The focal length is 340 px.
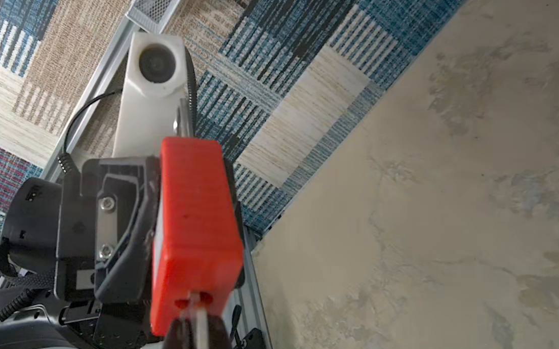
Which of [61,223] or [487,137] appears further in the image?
[487,137]

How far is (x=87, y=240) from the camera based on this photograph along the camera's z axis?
0.548ft

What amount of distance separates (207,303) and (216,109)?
538 mm

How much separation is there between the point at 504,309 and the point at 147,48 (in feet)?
1.158

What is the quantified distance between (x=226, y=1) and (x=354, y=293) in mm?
429

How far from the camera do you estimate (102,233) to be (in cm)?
15.1

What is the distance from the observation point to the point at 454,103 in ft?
1.580

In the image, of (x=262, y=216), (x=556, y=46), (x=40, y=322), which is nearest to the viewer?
(x=40, y=322)

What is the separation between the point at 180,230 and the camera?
8.4 cm

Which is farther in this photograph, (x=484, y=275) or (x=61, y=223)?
(x=484, y=275)

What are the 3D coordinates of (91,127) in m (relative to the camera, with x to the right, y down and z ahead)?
(-0.335, -0.078, 0.551)

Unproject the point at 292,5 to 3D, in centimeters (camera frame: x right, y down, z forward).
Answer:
(1.7, -25.4, 54.9)

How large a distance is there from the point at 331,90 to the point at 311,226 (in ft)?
0.751

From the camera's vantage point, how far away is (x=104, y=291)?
0.456 ft

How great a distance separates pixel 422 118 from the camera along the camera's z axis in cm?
50.8

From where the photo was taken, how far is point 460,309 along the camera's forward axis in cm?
37.7

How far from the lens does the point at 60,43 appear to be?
472 millimetres

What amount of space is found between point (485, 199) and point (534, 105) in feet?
0.332

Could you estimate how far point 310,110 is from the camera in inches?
25.51

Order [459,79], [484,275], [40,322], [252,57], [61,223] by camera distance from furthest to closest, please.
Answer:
[252,57]
[459,79]
[484,275]
[40,322]
[61,223]

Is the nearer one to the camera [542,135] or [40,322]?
[40,322]

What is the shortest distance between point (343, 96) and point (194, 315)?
0.599 m

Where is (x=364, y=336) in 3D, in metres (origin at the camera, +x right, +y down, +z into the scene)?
(0.088, 0.169, 0.435)
